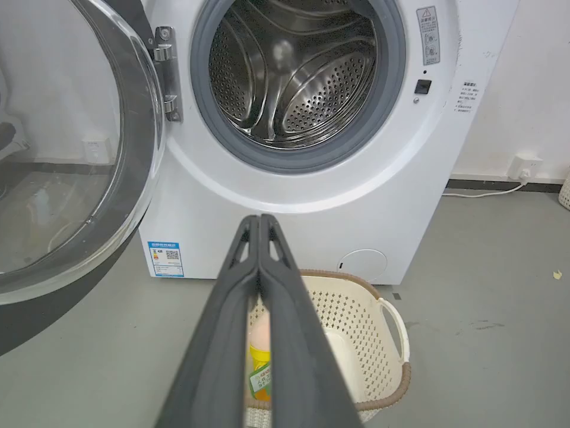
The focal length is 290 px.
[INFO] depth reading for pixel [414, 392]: 0.555 meters.
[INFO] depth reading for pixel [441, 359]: 0.615 meters.
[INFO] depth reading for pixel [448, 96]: 0.468 meters.
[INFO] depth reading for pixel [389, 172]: 0.550 meters.
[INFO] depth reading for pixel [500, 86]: 0.993 meters.
